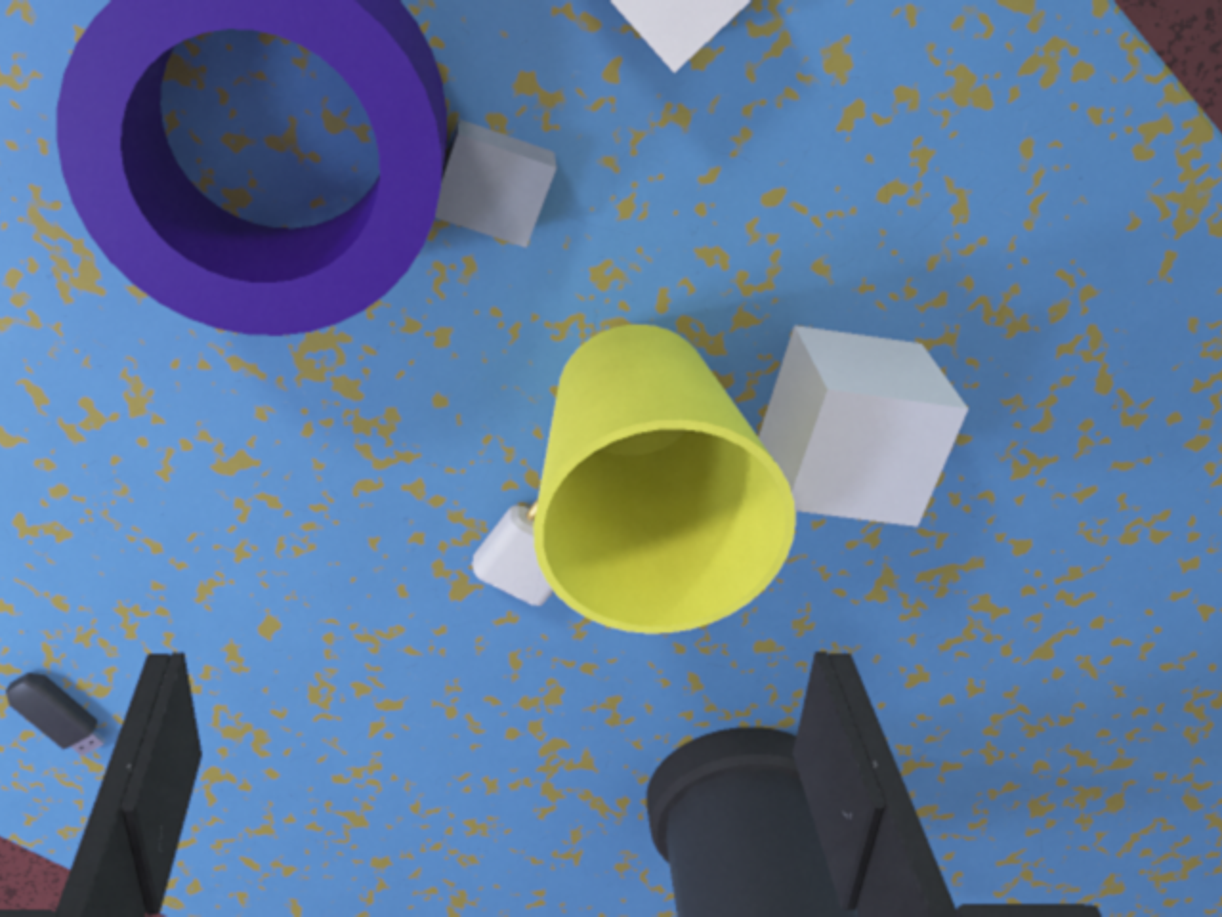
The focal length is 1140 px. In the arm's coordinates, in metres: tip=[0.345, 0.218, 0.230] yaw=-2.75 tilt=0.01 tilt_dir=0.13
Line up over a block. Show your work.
Block: pixel (493, 184)
Where the gripper would land: (494, 114)
Gap right in the picture: about 0.000 m
Gap up in the picture: about -0.018 m
Picture right, in the arm's axes = (cos(yaw), sin(yaw)) = (cos(-2.75), sin(-2.75)) = (-0.924, -0.382)
Picture up, in the arm's axes = (-sin(yaw), cos(yaw)) = (0.382, -0.924)
Move = gap right * picture right + gap up * picture up = 0.000 * (-0.924, -0.382) + (-0.018) * (0.382, -0.924) = (-0.007, 0.017) m
New position = tip + move = (0.345, 0.218) + (-0.007, 0.017) = (0.338, 0.235) m
Length of the move = sqrt((-0.007)^2 + 0.017^2) = 0.018 m
Lined up already (within 0.02 m)? 0.018 < 0.02, so yes
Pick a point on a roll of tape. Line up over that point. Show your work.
Roll of tape: pixel (216, 243)
Where the gripper would land: (494, 114)
Gap right in the picture: about -0.090 m
Gap up in the picture: about -0.035 m
Picture right, in the arm's axes = (cos(yaw), sin(yaw)) = (cos(-2.75), sin(-2.75)) = (-0.924, -0.382)
Picture up, in the arm's axes = (-sin(yaw), cos(yaw)) = (0.382, -0.924)
Move = gap right * picture right + gap up * picture up = -0.090 * (-0.924, -0.382) + (-0.035) * (0.382, -0.924) = (0.070, 0.067) m
New position = tip + move = (0.345, 0.218) + (0.070, 0.067) = (0.415, 0.285) m
Length of the move = sqrt(0.070^2 + 0.067^2) = 0.097 m
Lined up already (within 0.02 m)? 0.097 >= 0.02, so no
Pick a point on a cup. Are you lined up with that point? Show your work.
Cup: pixel (655, 491)
Where the gripper would land: (494, 114)
Gap right in the picture: about 0.061 m
Gap up in the picture: about -0.131 m
Picture right, in the arm's axes = (cos(yaw), sin(yaw)) = (cos(-2.75), sin(-2.75)) = (-0.924, -0.382)
Picture up, in the arm's axes = (-sin(yaw), cos(yaw)) = (0.382, -0.924)
Move = gap right * picture right + gap up * picture up = 0.061 * (-0.924, -0.382) + (-0.131) * (0.382, -0.924) = (-0.106, 0.098) m
New position = tip + move = (0.345, 0.218) + (-0.106, 0.098) = (0.239, 0.316) m
Length of the move = sqrt((-0.106)^2 + 0.098^2) = 0.144 m
Lined up (within 0.02 m)? 0.144 >= 0.02, so no
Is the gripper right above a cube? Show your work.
Cube: pixel (860, 425)
Where the gripper would land: (494, 114)
Gap right in the picture: about 0.124 m
Gap up in the picture: about -0.089 m
Picture right, in the arm's axes = (cos(yaw), sin(yaw)) = (cos(-2.75), sin(-2.75)) = (-0.924, -0.382)
Picture up, in the arm's axes = (-sin(yaw), cos(yaw)) = (0.382, -0.924)
Move = gap right * picture right + gap up * picture up = 0.124 * (-0.924, -0.382) + (-0.089) * (0.382, -0.924) = (-0.149, 0.035) m
New position = tip + move = (0.345, 0.218) + (-0.149, 0.035) = (0.196, 0.253) m
Length of the move = sqrt((-0.149)^2 + 0.035^2) = 0.153 m
Lined up (within 0.02 m)? 0.153 >= 0.02, so no
